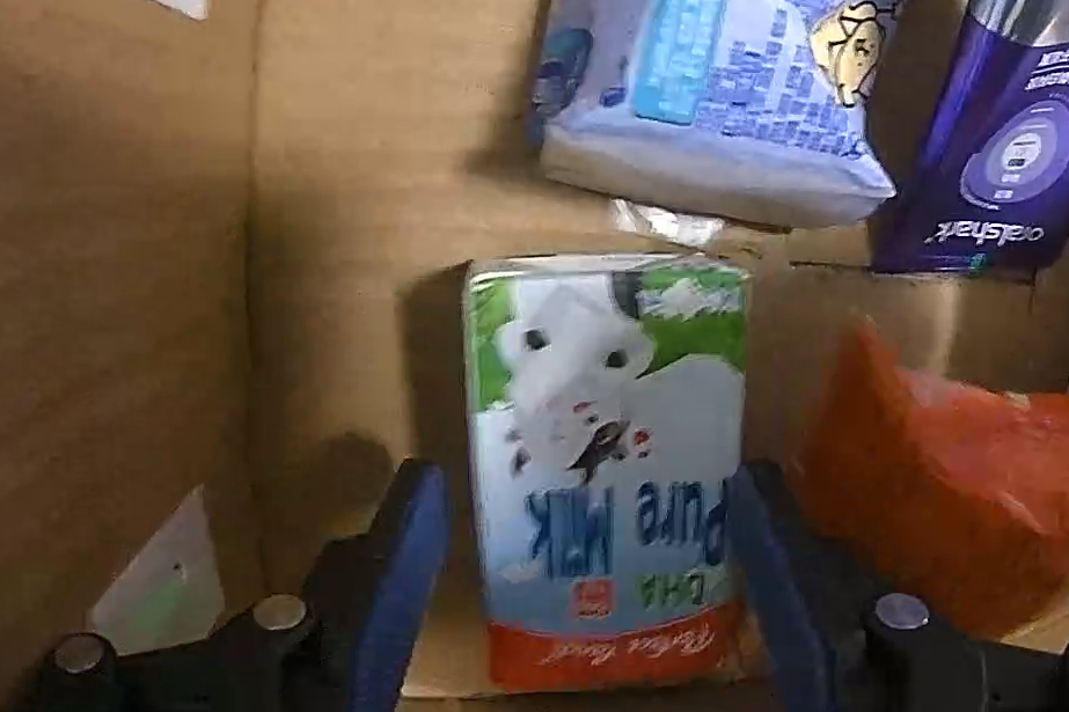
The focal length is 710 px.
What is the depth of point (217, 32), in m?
0.108
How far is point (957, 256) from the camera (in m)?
0.148
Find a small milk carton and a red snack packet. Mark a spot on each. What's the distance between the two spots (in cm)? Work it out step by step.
Small milk carton: pixel (608, 369), depth ~ 10.4 cm
Red snack packet: pixel (981, 500), depth ~ 8.9 cm
Gap across the image ~ 5.8 cm
Depth gap = 10.4 - 8.9 = 1.5 cm
Straight-line distance = sqrt(gap across the image**2 + depth gap**2) = sqrt(5.8**2 + 1.5**2) = 6.0 cm
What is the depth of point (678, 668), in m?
0.118
